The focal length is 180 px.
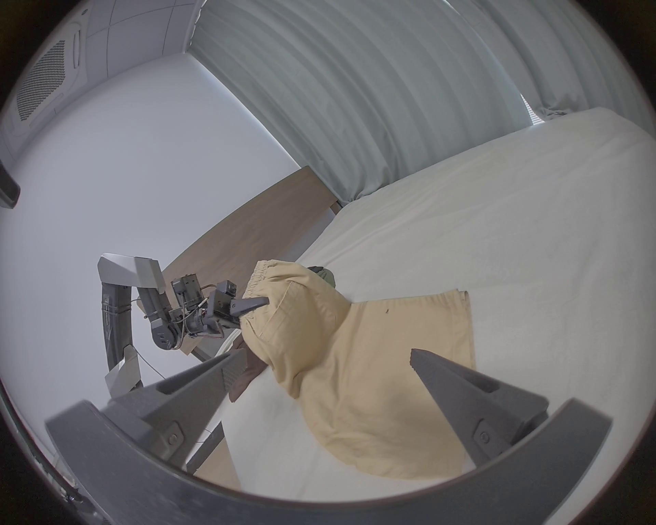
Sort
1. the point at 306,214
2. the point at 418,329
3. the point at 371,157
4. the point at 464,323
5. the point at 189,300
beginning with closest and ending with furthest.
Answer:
the point at 464,323, the point at 418,329, the point at 189,300, the point at 371,157, the point at 306,214

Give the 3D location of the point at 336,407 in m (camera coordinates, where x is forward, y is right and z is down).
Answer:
(0.229, 0.015, 0.226)

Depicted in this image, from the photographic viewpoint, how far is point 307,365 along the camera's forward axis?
0.969ft

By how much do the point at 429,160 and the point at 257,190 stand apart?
3.774ft

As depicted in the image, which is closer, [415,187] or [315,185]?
[415,187]

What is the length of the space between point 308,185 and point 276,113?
65.8cm

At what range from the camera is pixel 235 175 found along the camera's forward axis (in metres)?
1.06

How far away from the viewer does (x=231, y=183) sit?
1.04 m

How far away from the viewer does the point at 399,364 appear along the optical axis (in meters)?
0.23

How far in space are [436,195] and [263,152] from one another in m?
1.28

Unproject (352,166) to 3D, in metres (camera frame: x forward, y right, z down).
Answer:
(1.196, 0.187, -0.707)

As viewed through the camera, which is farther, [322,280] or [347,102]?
[347,102]

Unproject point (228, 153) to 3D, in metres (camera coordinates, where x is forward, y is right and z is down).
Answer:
(1.045, -0.714, -0.786)

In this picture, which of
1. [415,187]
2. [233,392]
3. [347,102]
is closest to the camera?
[233,392]

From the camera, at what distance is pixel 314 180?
1.37 meters

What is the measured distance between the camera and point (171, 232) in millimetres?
786

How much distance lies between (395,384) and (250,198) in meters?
1.25

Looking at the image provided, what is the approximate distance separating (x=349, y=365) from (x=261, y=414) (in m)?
0.23

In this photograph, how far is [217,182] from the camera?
98.4 cm

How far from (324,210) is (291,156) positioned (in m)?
0.56

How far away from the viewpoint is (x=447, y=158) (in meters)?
0.79

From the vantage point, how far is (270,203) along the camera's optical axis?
3.694 ft

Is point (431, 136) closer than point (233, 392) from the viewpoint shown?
No
